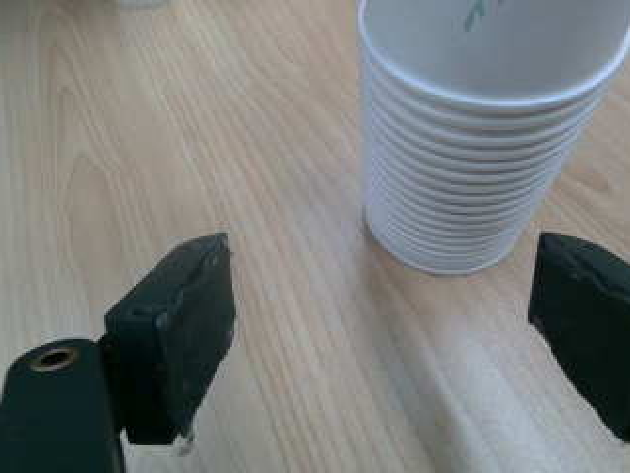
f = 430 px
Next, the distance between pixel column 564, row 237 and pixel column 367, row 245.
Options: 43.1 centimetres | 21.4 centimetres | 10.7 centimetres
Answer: 10.7 centimetres
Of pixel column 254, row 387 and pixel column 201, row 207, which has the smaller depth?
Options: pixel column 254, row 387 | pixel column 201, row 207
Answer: pixel column 254, row 387
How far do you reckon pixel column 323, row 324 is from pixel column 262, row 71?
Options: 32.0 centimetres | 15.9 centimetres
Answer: 15.9 centimetres
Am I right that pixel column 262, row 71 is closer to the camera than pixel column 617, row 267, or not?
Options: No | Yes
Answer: No
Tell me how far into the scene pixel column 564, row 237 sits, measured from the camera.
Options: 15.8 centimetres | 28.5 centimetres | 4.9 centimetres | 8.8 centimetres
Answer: 8.8 centimetres
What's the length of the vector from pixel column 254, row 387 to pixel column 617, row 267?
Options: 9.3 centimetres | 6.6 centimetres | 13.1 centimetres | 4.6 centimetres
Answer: 13.1 centimetres
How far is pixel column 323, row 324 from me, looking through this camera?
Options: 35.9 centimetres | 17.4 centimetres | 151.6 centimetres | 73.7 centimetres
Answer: 17.4 centimetres
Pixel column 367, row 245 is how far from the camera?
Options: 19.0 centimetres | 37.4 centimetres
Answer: 19.0 centimetres
